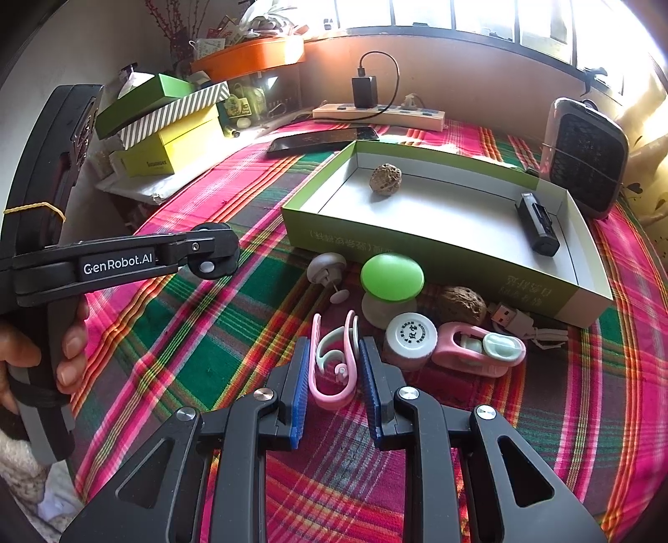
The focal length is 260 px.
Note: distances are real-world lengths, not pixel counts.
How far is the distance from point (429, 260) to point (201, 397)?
15.8 cm

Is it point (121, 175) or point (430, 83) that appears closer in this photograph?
point (430, 83)

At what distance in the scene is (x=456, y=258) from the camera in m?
0.13

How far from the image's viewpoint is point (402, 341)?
0.12 m

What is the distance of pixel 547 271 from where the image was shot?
0.493 feet

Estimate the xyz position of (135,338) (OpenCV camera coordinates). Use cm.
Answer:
(-15.6, 4.6, 15.7)

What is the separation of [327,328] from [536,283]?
0.420 feet

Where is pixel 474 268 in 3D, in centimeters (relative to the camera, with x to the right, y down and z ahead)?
(8.2, -0.7, 13.3)

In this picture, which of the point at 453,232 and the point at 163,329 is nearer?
the point at 163,329

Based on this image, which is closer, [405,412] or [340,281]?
[405,412]

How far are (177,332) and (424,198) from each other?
236mm

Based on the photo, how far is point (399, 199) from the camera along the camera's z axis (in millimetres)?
223

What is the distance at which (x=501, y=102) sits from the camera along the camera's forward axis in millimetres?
352

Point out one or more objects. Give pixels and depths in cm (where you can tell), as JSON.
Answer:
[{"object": "green mushroom-shaped toy", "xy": [391, 274], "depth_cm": 13.1}, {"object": "small dark heater", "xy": [585, 159]}, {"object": "walnut", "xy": [385, 178], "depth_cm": 21.0}, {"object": "white cap", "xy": [411, 338], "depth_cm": 11.9}, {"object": "USB plug", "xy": [507, 314], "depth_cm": 12.0}, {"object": "green box lid", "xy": [434, 263], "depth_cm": 14.4}]

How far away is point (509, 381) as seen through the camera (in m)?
0.11

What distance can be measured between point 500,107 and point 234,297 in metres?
0.60

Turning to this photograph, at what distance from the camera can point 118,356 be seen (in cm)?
14.6

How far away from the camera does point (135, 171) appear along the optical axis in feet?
1.44
